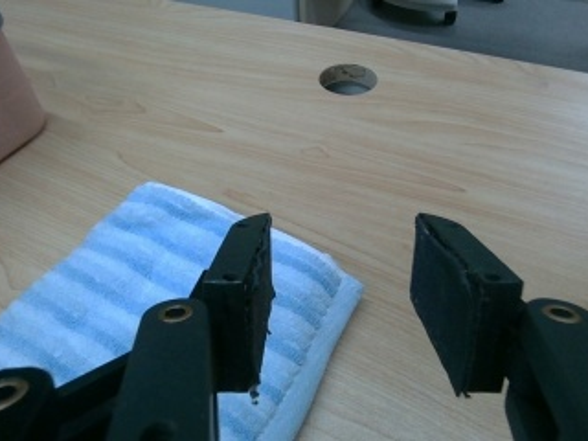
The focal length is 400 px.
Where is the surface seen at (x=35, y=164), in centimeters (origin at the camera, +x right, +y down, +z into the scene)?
(-18.1, -3.9, 28.6)

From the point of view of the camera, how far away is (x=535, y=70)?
334 mm

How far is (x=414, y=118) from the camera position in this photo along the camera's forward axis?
0.298 m

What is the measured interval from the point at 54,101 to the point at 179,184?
16.1 centimetres

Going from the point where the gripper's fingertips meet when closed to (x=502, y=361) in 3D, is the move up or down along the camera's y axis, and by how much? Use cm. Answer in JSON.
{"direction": "down", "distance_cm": 1.9}

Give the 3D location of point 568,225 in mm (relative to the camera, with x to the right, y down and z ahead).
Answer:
(161, 3, 227)

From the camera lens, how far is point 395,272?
0.213m

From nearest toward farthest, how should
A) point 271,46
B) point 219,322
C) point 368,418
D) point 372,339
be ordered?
point 219,322 → point 368,418 → point 372,339 → point 271,46

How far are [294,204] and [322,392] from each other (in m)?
0.112

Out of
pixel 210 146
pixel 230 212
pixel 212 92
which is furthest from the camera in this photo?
pixel 212 92

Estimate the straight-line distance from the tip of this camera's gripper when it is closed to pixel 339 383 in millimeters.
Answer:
93

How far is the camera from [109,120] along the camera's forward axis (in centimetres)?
31.5

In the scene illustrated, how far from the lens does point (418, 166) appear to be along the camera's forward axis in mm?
265

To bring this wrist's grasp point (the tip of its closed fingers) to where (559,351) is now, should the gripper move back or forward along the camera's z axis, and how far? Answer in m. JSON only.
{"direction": "back", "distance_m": 0.055}

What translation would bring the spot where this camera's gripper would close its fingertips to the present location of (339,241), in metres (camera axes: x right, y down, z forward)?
(0.013, 0.006, 0.116)

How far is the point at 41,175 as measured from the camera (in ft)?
0.912

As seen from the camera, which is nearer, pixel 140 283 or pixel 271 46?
pixel 140 283

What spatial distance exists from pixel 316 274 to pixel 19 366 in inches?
5.16

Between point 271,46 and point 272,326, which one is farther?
point 271,46

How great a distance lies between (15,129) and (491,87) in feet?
1.189

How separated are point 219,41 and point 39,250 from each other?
0.259m

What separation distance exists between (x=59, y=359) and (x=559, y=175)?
298mm

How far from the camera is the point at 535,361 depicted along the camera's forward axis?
0.199 feet

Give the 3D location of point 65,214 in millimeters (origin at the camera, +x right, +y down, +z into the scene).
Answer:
(-142, -4, 253)

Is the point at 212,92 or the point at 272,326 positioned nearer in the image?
the point at 272,326

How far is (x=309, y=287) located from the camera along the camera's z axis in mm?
185

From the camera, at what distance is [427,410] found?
16.8 cm
